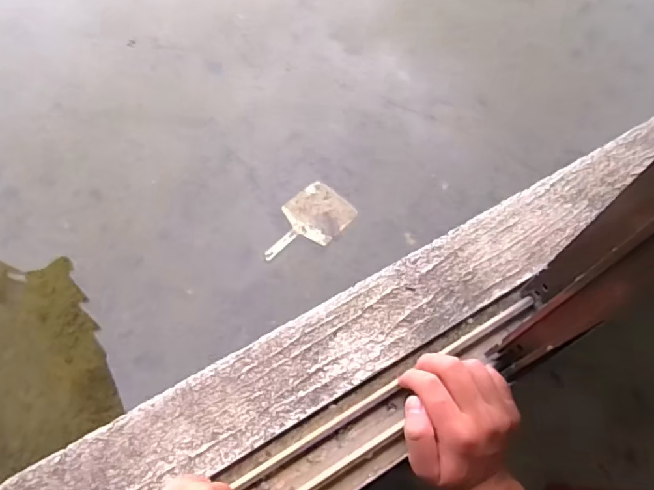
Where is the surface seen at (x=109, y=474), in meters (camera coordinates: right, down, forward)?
(-0.200, 0.209, 0.439)

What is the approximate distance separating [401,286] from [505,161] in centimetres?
156.8

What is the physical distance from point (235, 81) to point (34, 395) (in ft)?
4.426

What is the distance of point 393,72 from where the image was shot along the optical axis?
1.989m

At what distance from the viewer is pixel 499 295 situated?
511mm

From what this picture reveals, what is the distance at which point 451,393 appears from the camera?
0.405 meters

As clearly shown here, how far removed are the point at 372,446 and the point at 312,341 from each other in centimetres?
11.5

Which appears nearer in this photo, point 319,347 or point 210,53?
point 319,347

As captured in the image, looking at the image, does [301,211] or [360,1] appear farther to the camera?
[360,1]

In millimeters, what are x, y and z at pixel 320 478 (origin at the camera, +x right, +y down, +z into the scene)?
(-6, 200, 422)

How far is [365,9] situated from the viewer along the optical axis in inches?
87.98

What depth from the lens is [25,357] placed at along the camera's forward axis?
141.3 cm

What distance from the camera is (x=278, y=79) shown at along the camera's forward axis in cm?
197.8

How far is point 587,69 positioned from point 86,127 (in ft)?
6.848

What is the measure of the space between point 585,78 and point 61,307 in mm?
2252

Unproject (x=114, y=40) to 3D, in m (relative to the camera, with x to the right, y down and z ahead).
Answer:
(-0.916, -0.887, 1.975)

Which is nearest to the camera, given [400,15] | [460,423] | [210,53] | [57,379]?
[460,423]

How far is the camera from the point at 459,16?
217.0 centimetres

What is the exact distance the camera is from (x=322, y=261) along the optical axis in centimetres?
161.7

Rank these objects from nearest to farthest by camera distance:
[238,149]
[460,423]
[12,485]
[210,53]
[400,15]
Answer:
[460,423], [12,485], [238,149], [210,53], [400,15]

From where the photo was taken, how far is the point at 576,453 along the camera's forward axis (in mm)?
1468

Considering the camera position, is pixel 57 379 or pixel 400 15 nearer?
pixel 57 379

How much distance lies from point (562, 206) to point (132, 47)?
6.330ft
